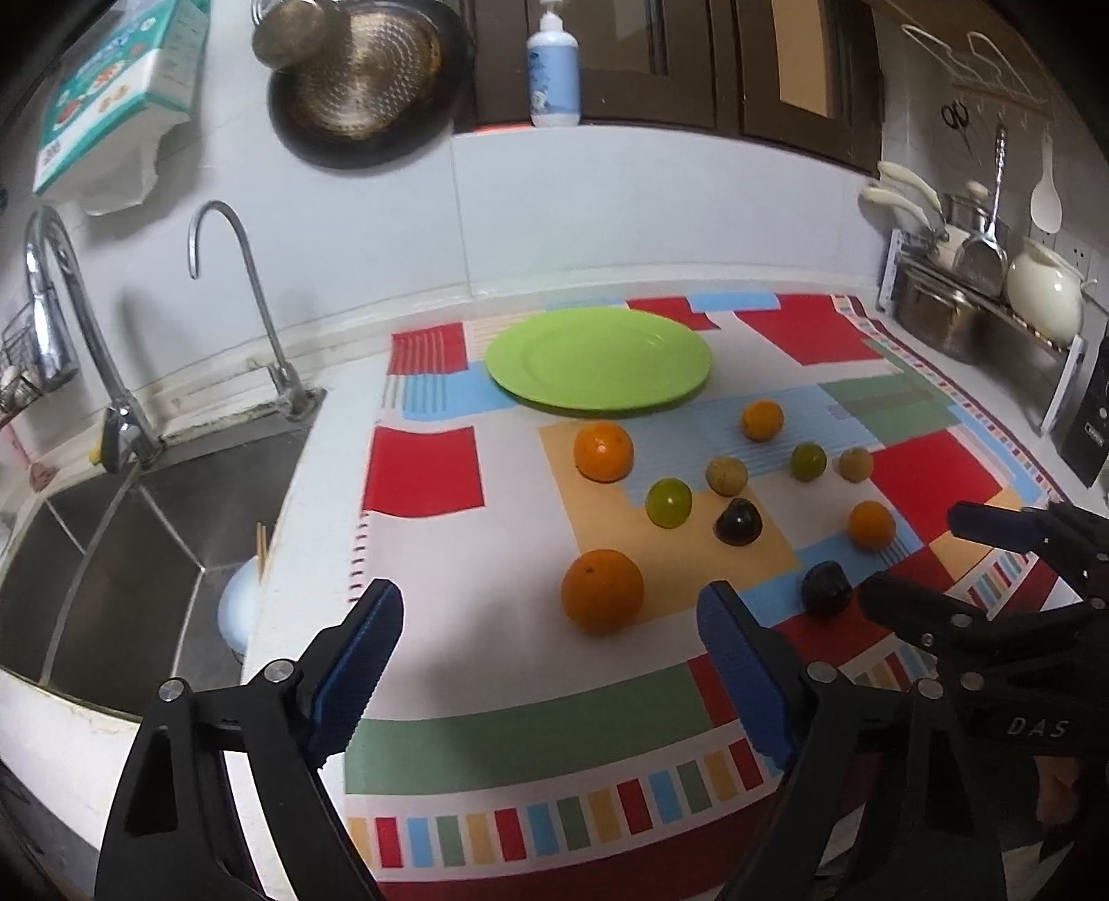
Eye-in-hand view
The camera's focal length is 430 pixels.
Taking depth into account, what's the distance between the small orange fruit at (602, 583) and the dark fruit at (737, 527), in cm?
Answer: 9.3cm.
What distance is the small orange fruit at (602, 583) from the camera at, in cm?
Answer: 18.9cm.
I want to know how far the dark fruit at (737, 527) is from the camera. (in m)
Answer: 0.226m.
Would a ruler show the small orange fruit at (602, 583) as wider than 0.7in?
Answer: Yes.
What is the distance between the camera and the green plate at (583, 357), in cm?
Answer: 41.5cm.
